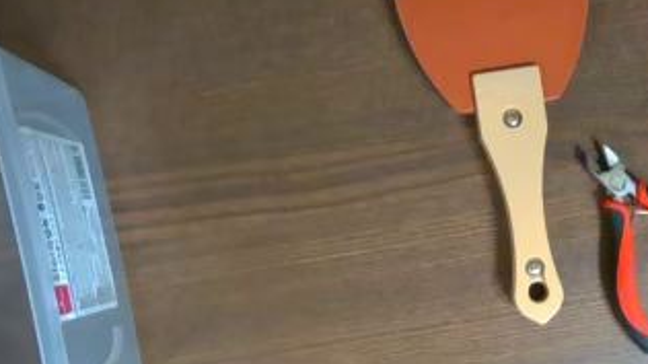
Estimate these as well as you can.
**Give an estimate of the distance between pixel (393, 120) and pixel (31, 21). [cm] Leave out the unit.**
20

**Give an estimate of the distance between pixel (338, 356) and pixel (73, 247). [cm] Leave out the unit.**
14

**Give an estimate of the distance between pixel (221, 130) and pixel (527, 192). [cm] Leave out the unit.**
16

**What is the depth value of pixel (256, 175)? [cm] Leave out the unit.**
36

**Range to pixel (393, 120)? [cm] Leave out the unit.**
36

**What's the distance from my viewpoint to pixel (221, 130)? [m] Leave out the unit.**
0.37

